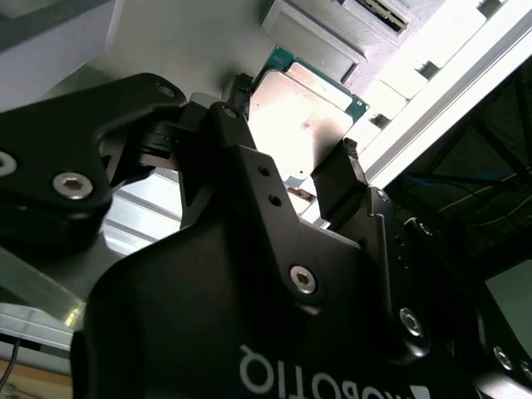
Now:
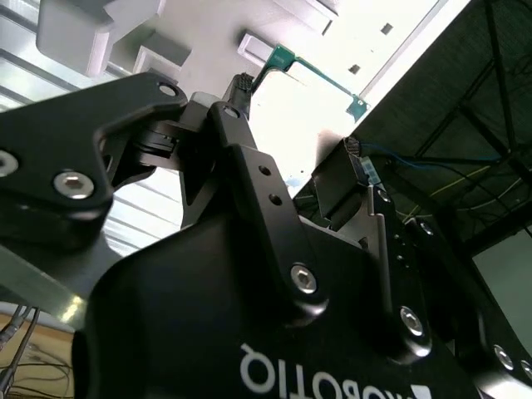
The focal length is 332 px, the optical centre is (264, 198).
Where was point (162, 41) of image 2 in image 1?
hidden
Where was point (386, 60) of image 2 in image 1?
[428, 109]
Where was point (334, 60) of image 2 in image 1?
hidden
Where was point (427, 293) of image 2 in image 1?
on the gripper
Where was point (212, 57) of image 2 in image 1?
hidden
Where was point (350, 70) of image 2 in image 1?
[378, 121]
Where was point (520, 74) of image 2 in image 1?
out of view
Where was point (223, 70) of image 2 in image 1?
hidden
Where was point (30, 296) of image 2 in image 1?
on the gripper
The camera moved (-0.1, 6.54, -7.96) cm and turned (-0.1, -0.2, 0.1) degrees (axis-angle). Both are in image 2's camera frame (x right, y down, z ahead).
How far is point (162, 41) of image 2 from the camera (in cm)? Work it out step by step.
Same point in image 1: hidden, so can't triangulate
Depth ≈ 27.0 cm
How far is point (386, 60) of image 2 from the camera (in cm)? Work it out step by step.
Same point in image 1: (428, 109)
Lens distortion: small
Without the rotation = (428, 109) rotated by (0.1, 0.2, -0.1) degrees = (429, 108)
Parallax in y = 108 - 60 = 48 px
Pixels from centre = 108 - 198 = -90 px
Depth = (focal length * move down - pixels from centre * move ahead) / parallax = (332 * 6.54 - (-90) * (-7.96)) / 48 = (2171.28 - 716.4) / 48 = 1454.88 / 48 = 30.3 cm
